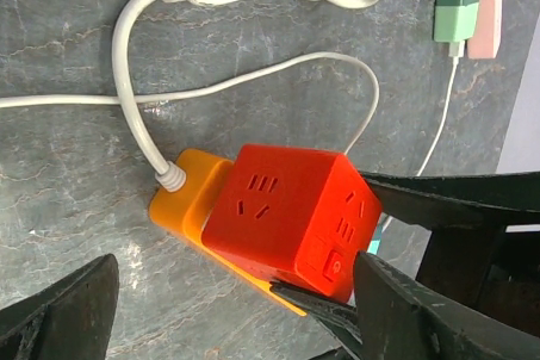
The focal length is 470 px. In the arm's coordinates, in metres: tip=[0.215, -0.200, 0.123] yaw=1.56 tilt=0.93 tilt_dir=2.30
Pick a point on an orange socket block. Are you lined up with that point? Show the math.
Orange socket block: at (296, 212)
Going straight down, the gripper lands at: (69, 197)
Error right in the image ≈ 0.060 m
Error up in the image ≈ -0.001 m
Image right, in the arm's axes = (cos(yaw), sin(yaw)) = (cos(1.56), sin(1.56)) = (0.011, 1.000)
Image up, in the arm's axes = (-sin(yaw), cos(yaw)) = (-1.000, 0.011)
Move = error right · image right + error up · image up = 0.060 · (0.011, 1.000) + (-0.001) · (-1.000, 0.011) = (0.002, 0.060) m
Goal = tip + move = (0.215, -0.200) + (0.002, 0.060) = (0.217, -0.140) m
Length of the move = √(0.002² + 0.060²) = 0.060 m
Lined up (within 0.02 m)? 0.060 ≥ 0.02, so no
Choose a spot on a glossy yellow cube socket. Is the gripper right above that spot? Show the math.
Glossy yellow cube socket: at (181, 212)
Going straight down, the gripper lands at: (69, 197)
Error right in the image ≈ 0.047 m
Error up in the image ≈ -0.013 m
Image right, in the arm's axes = (cos(yaw), sin(yaw)) = (cos(1.56), sin(1.56)) = (0.011, 1.000)
Image up, in the arm's axes = (-sin(yaw), cos(yaw)) = (-1.000, 0.011)
Move = error right · image right + error up · image up = 0.047 · (0.011, 1.000) + (-0.013) · (-1.000, 0.011) = (0.014, 0.047) m
Goal = tip + move = (0.215, -0.200) + (0.014, 0.047) = (0.229, -0.153) m
Length of the move = √(0.014² + 0.047²) = 0.049 m
Lined up (within 0.02 m)? 0.049 ≥ 0.02, so no
